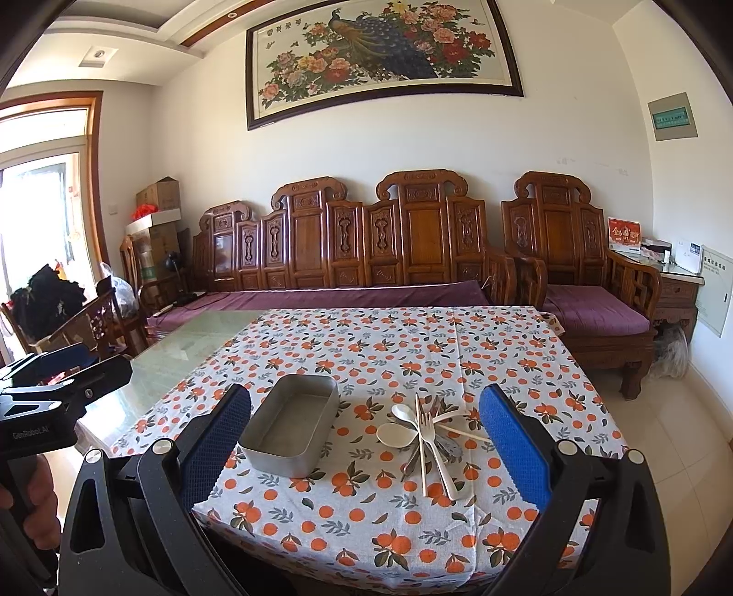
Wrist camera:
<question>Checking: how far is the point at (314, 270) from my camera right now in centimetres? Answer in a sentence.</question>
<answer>Along the camera's viewing axis, the point at (314, 270) is 170.4cm out.</answer>
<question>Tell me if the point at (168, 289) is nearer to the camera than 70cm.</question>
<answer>No</answer>
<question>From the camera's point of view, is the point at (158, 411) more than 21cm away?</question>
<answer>Yes</answer>
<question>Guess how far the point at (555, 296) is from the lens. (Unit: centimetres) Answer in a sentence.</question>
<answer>Judging by eye, the point at (555, 296) is 112.2cm from the camera.</answer>
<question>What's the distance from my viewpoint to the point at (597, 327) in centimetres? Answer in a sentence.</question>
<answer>The point at (597, 327) appears at a camera distance of 83.2cm.</answer>
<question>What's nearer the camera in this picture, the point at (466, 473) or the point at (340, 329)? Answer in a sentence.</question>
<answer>In the depth comparison of the point at (466, 473) and the point at (340, 329), the closer one is the point at (466, 473).</answer>
